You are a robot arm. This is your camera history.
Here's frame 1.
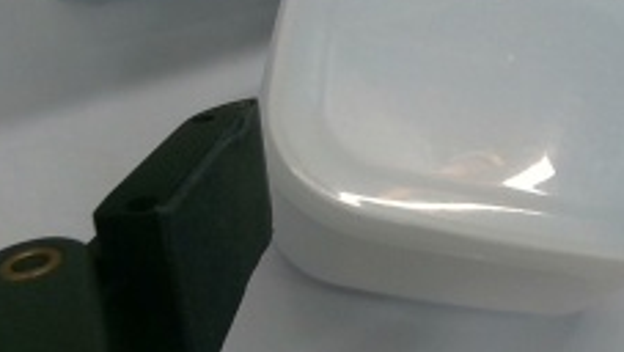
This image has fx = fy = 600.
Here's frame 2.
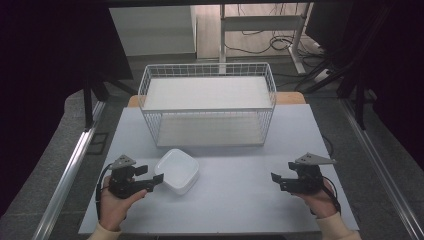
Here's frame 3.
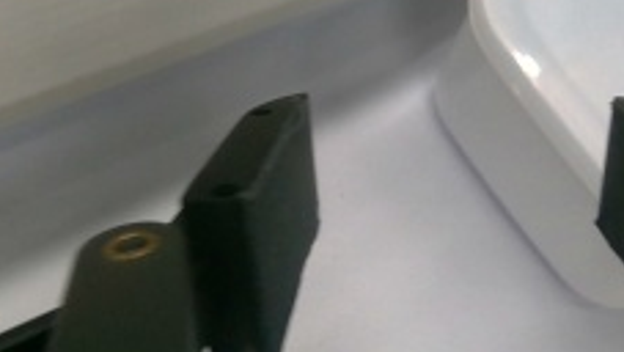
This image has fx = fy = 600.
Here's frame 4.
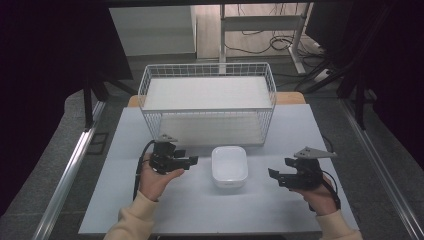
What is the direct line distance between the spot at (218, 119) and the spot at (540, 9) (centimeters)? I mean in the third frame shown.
11.5 cm

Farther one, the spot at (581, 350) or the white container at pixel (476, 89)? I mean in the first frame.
the spot at (581, 350)

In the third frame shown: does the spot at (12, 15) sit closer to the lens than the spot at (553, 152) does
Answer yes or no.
no

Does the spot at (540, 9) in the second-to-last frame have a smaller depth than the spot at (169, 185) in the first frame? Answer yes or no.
no

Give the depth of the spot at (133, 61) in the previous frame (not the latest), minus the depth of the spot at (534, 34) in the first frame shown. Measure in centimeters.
4.0 cm

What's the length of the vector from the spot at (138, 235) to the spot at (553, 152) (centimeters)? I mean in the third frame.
12.8 cm

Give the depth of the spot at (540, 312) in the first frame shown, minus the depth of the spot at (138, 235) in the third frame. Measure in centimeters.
10.4 cm

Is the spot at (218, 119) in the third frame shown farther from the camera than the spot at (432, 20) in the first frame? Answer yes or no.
yes

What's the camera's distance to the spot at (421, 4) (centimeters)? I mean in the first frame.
16.6 cm

